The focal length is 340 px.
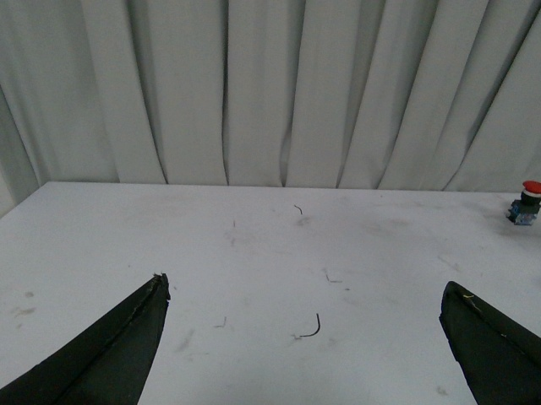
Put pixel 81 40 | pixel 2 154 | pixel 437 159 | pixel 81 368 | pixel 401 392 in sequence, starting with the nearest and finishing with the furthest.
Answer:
pixel 81 368
pixel 401 392
pixel 81 40
pixel 2 154
pixel 437 159

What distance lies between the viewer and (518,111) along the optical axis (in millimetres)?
589

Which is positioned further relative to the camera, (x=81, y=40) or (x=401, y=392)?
(x=81, y=40)

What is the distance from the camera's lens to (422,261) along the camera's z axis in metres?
0.514

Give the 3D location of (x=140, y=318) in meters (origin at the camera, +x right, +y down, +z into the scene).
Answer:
(-0.032, 0.027, 0.081)

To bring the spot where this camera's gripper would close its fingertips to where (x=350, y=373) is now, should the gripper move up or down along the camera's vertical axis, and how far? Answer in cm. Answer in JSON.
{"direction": "down", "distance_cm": 15.2}

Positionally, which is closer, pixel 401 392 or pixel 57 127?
pixel 401 392

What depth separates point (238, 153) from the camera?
64.2 centimetres

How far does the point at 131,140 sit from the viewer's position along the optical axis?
2.007ft

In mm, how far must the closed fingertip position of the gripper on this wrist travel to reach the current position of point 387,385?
307

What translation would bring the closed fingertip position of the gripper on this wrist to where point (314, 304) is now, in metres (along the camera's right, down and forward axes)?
(0.047, 0.102, 0.328)

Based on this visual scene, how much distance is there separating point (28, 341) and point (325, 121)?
20.66 inches

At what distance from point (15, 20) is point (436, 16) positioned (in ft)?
2.046

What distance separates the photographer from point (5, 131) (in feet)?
1.870

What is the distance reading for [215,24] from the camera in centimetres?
50.3

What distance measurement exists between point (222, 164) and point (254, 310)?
12.98 inches

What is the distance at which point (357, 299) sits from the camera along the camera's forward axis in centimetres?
44.0

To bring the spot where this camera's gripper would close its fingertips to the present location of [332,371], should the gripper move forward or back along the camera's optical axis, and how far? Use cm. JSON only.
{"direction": "forward", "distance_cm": 24.9}

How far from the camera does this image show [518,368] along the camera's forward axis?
72 mm

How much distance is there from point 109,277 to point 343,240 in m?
0.354

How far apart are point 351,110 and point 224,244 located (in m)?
0.321

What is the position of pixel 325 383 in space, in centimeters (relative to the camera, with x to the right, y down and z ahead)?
(5.5, 17.8, 33.8)

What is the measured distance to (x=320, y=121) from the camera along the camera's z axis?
0.598 metres

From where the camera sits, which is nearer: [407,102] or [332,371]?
[332,371]

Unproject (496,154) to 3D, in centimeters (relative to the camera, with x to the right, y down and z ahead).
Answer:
(43.7, -10.2, 64.7)

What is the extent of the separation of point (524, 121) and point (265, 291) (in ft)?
1.828

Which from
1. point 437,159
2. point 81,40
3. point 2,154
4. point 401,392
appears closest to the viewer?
point 401,392
